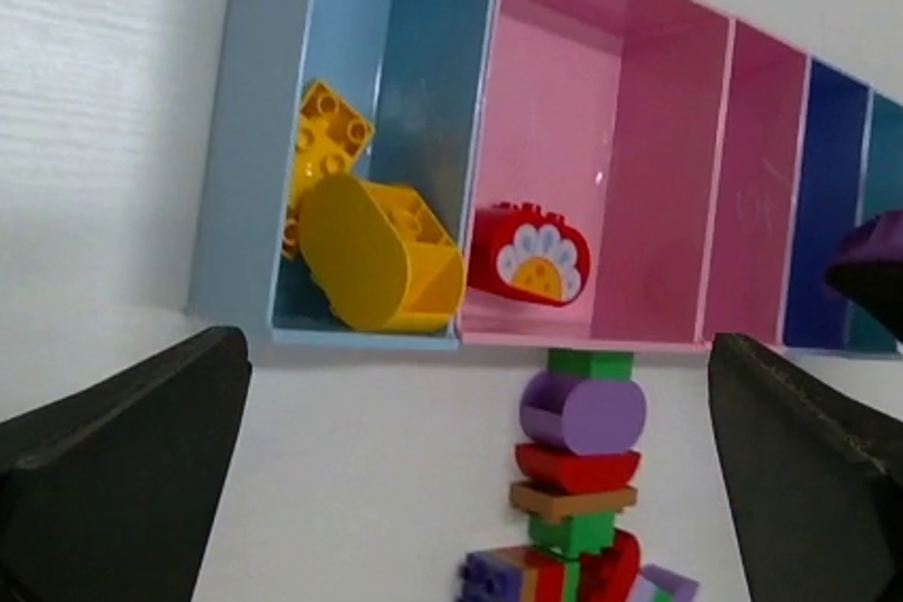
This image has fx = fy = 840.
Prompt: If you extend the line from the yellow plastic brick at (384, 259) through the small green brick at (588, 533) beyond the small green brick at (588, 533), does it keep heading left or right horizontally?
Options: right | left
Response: right

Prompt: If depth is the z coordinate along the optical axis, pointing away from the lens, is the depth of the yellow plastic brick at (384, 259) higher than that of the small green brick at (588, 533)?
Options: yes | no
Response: no

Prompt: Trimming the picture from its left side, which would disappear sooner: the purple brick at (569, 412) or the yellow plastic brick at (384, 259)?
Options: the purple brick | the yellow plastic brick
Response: the yellow plastic brick

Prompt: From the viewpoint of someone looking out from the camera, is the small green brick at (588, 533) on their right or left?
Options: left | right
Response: right

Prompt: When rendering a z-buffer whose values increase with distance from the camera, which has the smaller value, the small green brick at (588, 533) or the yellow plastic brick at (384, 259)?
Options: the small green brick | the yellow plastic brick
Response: the yellow plastic brick

